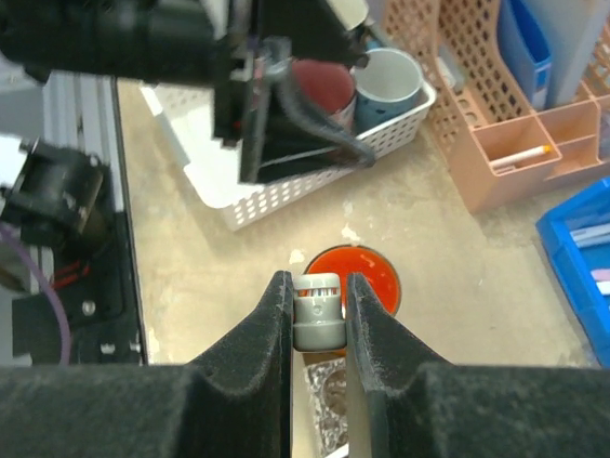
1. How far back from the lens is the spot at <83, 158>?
45.8 cm
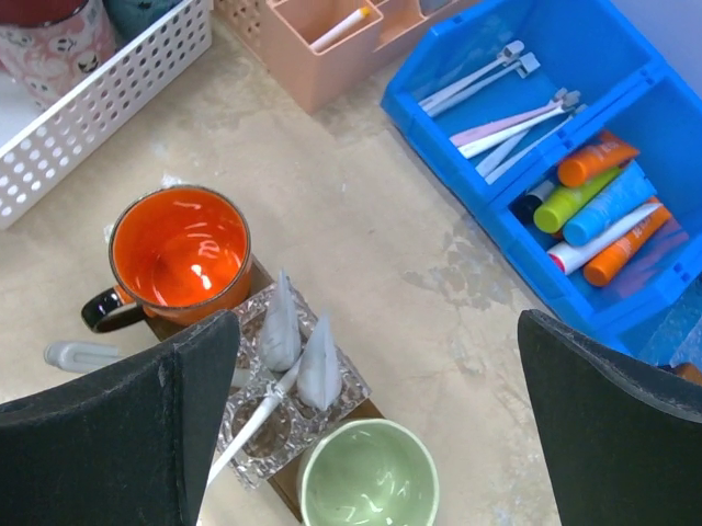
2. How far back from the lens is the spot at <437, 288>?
46.4 cm
